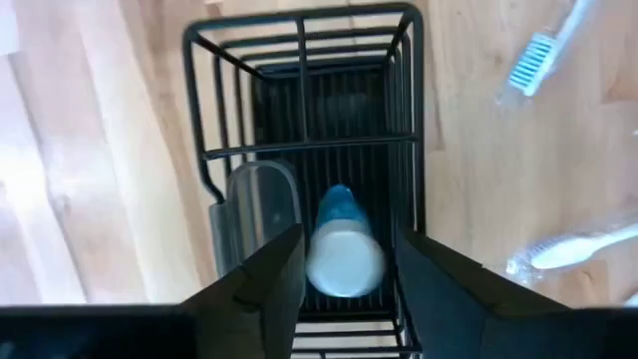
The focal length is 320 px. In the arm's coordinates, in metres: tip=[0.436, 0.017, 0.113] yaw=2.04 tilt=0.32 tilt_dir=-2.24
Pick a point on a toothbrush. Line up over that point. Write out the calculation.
Toothbrush: pixel (532, 68)
Going straight down, the gripper lands at: (351, 239)
Gap right in the image ≈ 0.096 m
Gap up in the image ≈ 0.079 m
Image right, in the arm's axes = (cos(yaw), sin(yaw)) = (cos(2.04), sin(2.04)) = (-0.452, 0.892)
Image up, in the arm's axes = (-sin(yaw), cos(yaw)) = (-0.892, -0.452)
Move = gap right · image right + gap up · image up = 0.096 · (-0.452, 0.892) + 0.079 · (-0.892, -0.452) = (-0.114, 0.050) m
Goal = tip + move = (0.436, 0.017) + (-0.114, 0.050) = (0.322, 0.067) m
Length of the move = √((-0.114)² + 0.050²) = 0.124 m
Lined up to begin with (within 0.02 m)? 0.124 ≥ 0.02, so no
